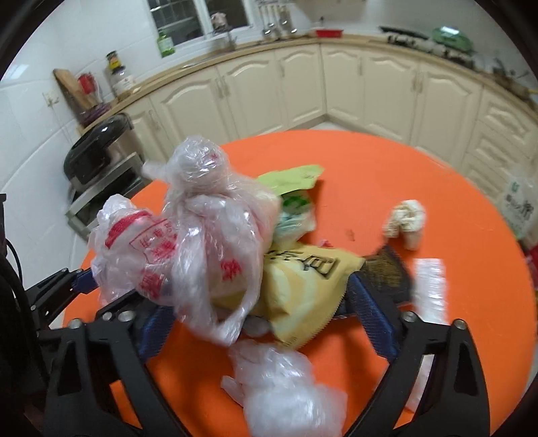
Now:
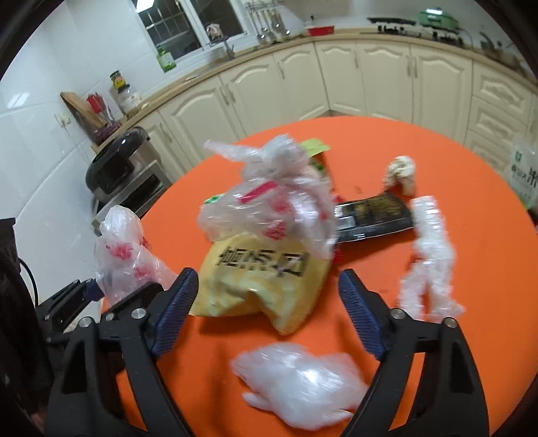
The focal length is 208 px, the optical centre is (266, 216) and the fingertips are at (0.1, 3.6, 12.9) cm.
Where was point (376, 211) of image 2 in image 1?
[375, 280]
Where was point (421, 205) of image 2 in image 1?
[425, 272]
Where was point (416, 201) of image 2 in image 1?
[420, 264]
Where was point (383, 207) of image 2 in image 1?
[383, 276]
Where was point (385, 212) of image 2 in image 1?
[385, 282]
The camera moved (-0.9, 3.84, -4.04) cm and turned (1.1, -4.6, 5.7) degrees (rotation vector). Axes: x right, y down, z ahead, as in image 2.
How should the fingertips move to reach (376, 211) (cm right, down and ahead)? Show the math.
Match in image 1: (375, 280)
Lens distortion: too large to triangulate
Estimated depth: about 15.2 cm
Right of the camera: about 8.9 cm
Down from the camera: about -0.4 cm
From the fingertips = (right, down, depth) - fingertips = (8.9, -0.4, 15.2) - (0.1, 3.6, 12.9) = (8.8, -4.0, 2.3) cm
Would closing now pinch that exact spot? no
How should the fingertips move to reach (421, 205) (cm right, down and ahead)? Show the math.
Match in image 1: (425, 272)
Lens distortion: too large to triangulate
Estimated depth: about 13.9 cm
Right of the camera: about 13.0 cm
Down from the camera: about -0.9 cm
From the fingertips = (right, down, depth) - fingertips = (13.0, -0.9, 13.9) - (0.1, 3.6, 12.9) = (12.9, -4.5, 1.0) cm
Would closing now pinch that exact spot? no
